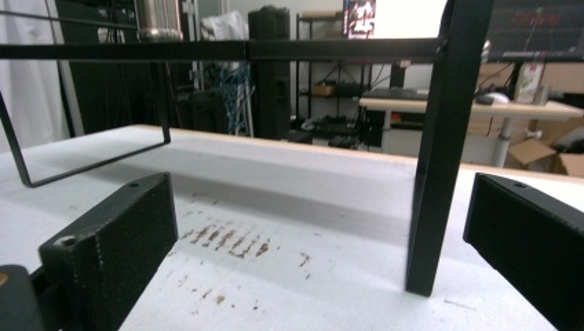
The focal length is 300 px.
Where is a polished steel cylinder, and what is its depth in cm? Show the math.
Pixel: (150, 21)
Opposite edges: (138, 20), (179, 20)
Apparent size = 179 − 138 = 41 px
Actual size ≈ 3.7 cm
Depth = focal length × actual size / apparent size = 300 × 3.7 / 41 = 27.1 cm
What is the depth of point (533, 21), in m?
1.302
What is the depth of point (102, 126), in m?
1.856
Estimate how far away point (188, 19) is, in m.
2.266
